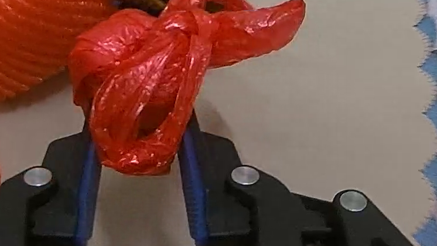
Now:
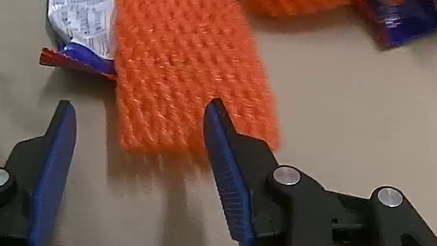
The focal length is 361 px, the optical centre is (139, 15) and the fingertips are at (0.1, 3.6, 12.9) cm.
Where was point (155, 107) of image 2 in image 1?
out of view
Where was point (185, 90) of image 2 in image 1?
out of view
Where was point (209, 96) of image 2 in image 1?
out of view
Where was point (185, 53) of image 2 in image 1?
out of view
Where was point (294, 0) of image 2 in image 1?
[8, 85]
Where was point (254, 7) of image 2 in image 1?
out of view
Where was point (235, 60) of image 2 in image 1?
out of view
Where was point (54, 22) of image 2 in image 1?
out of view
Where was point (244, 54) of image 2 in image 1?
out of view
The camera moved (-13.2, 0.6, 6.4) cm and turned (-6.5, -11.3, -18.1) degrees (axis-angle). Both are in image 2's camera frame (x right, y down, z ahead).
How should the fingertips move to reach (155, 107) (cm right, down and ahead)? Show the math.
Same point in image 1: out of view, so can't triangulate
Estimated depth ≈ 13.5 cm
Right of the camera = (x − centre x) × depth / focal length = (155 − 139) × 13.5 / 361 = 0.6 cm
Down from the camera = (y − centre y) × depth / focal length = (107 − 15) × 13.5 / 361 = 3.4 cm
From the fingertips = (right, down, depth) − fingertips = (0.6, 3.4, 13.5) − (0.1, 3.6, 12.9) = (0.5, -0.2, 0.6) cm
Would closing now pinch that exact spot? maybe
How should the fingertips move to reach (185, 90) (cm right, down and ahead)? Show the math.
Same point in image 1: out of view, so can't triangulate
Estimated depth ≈ 14.0 cm
Right of the camera = (x − centre x) × depth / focal length = (185 − 139) × 14.0 / 361 = 1.8 cm
Down from the camera = (y − centre y) × depth / focal length = (90 − 15) × 14.0 / 361 = 2.9 cm
From the fingertips = (right, down, depth) − fingertips = (1.8, 2.9, 14.0) − (0.1, 3.6, 12.9) = (1.7, -0.7, 1.1) cm
Would closing now pinch that exact spot? maybe
